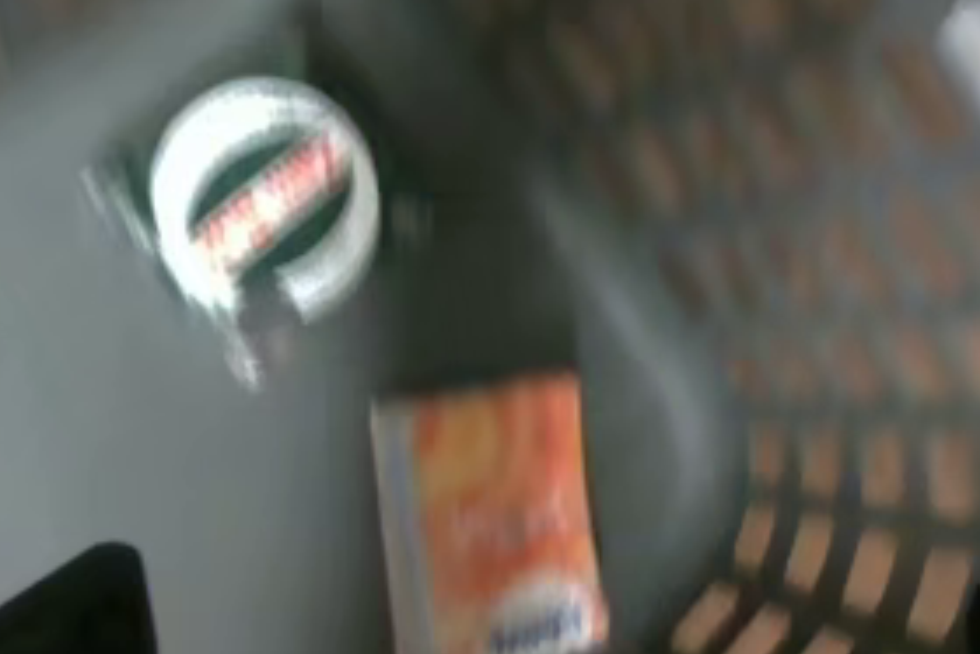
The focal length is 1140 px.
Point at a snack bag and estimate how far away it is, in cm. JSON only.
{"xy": [481, 449], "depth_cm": 30.2}
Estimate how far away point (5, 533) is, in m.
0.274
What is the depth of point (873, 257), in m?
0.271
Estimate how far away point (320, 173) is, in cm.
29.5
